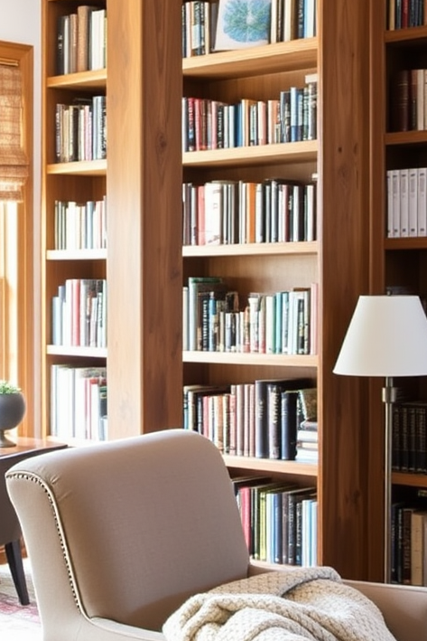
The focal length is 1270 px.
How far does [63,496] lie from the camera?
2.78 m

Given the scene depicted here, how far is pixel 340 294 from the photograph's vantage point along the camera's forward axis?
4.41 meters

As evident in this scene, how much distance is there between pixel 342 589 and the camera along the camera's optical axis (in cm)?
294

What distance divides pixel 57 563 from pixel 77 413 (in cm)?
276

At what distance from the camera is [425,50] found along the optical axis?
15.6 feet

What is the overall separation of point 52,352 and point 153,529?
9.26 feet

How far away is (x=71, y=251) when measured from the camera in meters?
5.58

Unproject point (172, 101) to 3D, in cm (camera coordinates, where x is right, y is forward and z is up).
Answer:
(-12, 381, 66)

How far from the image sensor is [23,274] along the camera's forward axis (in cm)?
617

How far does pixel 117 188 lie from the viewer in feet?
12.4

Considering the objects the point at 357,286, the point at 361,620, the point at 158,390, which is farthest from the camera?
the point at 357,286

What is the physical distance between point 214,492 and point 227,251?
65.5 inches

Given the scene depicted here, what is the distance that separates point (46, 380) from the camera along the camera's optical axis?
19.0 feet

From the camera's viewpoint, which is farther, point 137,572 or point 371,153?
point 371,153

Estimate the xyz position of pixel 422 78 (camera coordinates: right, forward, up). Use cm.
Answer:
(74, 452, 86)

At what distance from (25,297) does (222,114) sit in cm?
181

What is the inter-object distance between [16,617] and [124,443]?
2033 mm

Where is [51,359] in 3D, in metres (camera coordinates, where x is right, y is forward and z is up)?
(-0.75, 5.87, -0.18)

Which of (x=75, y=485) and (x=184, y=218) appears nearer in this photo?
(x=75, y=485)

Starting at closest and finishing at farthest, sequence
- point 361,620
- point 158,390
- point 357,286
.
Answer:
point 361,620 → point 158,390 → point 357,286

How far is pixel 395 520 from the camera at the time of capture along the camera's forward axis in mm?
4597

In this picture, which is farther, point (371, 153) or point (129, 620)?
point (371, 153)

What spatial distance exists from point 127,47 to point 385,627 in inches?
71.8
